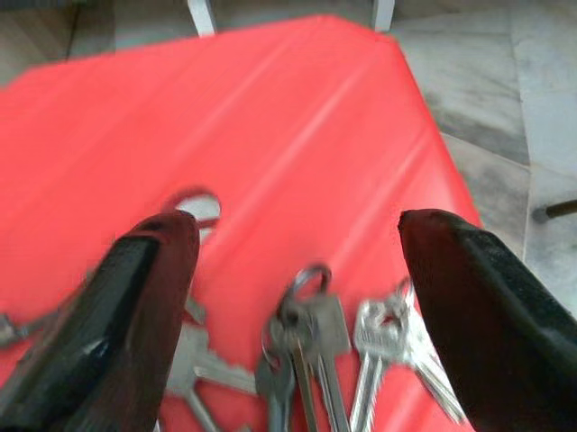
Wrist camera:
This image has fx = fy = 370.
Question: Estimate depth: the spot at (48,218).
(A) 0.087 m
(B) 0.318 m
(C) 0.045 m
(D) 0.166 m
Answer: D

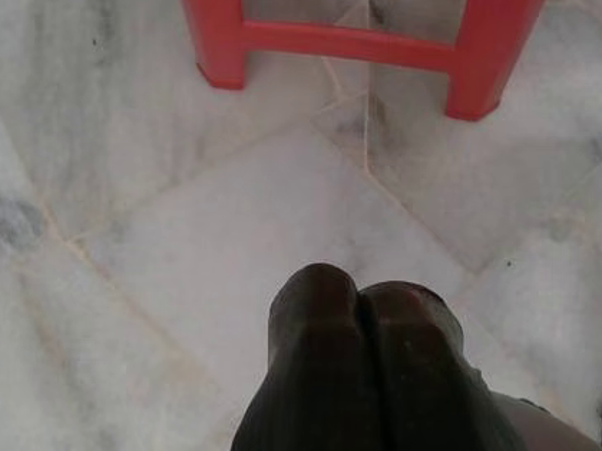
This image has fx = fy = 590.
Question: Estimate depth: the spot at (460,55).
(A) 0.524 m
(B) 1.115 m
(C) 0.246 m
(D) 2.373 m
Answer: A

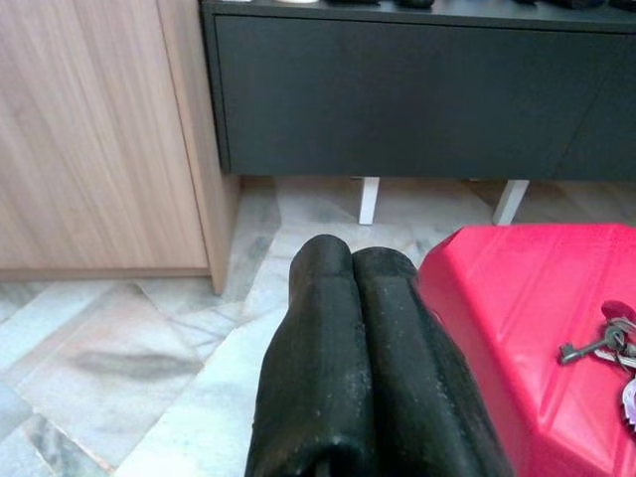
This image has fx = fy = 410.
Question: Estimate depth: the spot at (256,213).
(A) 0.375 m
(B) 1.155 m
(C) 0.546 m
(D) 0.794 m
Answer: B

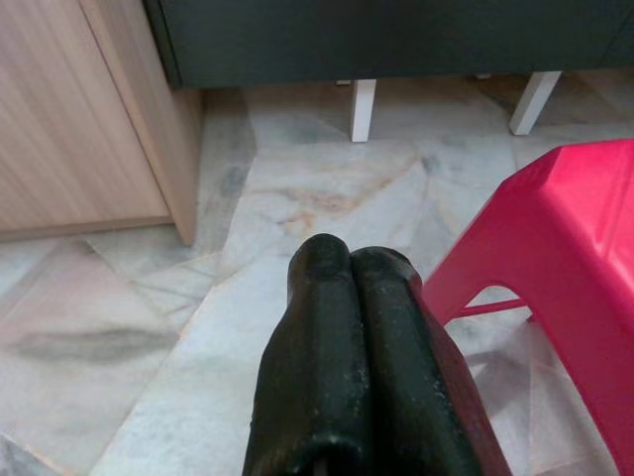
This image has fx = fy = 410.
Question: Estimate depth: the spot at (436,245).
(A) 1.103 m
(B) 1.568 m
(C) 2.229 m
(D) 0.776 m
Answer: D

